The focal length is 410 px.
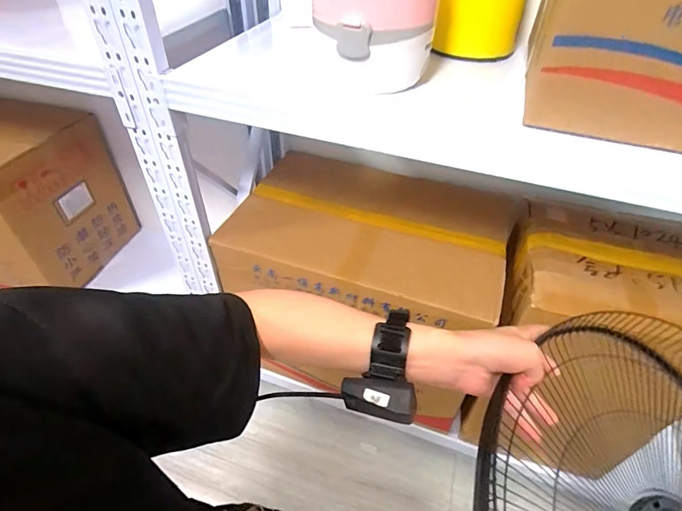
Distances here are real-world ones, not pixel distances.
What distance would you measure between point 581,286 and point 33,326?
724 millimetres

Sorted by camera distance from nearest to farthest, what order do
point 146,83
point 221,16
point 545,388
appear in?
point 545,388, point 146,83, point 221,16

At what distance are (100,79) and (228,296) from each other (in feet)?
1.597

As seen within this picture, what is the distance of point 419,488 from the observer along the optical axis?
1.057 m

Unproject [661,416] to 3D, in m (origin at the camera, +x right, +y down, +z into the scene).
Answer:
(0.386, 0.194, 0.490)

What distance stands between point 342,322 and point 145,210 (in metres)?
1.436

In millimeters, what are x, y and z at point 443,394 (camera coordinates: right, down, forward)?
(239, 323, 943)

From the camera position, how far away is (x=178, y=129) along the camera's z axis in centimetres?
68.1

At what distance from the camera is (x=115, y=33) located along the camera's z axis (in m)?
0.597

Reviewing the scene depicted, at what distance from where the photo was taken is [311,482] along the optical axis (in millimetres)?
1085

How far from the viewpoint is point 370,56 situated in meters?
0.521

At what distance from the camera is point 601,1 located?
406 mm

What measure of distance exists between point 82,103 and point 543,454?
1479mm

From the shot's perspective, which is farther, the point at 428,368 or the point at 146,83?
the point at 146,83

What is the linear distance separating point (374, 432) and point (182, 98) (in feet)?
3.187

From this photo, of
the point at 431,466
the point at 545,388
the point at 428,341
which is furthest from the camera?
the point at 431,466

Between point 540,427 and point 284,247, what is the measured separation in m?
0.539

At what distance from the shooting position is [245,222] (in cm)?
87.4

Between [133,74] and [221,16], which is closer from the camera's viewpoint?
[133,74]

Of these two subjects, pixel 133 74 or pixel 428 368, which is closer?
pixel 428 368

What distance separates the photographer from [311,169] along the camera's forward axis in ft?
3.380

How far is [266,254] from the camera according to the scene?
0.814 m

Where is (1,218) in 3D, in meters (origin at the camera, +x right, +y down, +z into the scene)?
(-0.926, -0.101, 1.108)
